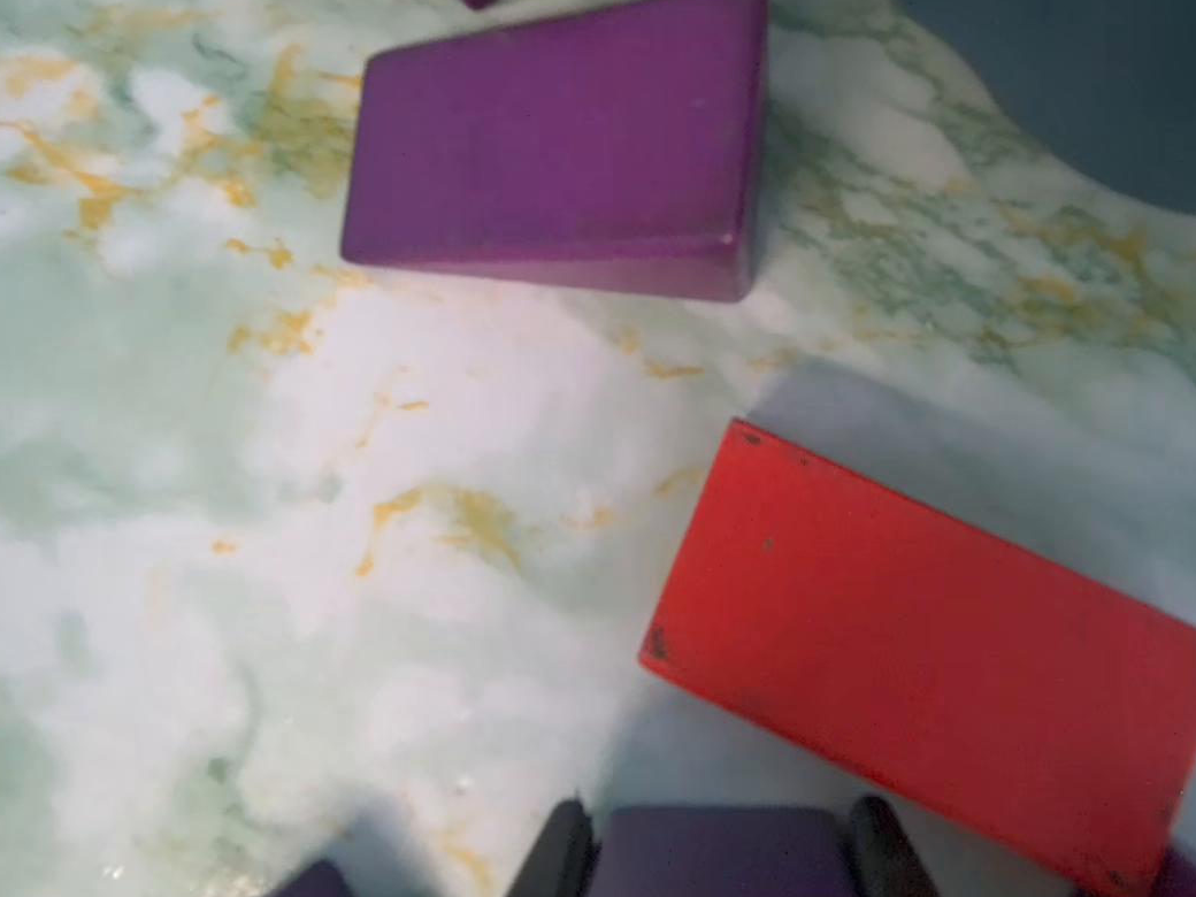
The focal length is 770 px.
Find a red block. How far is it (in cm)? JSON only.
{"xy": [983, 681], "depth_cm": 8.8}
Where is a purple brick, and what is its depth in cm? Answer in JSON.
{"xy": [553, 144], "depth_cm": 9.9}
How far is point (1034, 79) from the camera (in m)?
0.091
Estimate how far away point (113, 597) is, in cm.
11.1
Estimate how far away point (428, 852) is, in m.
0.105
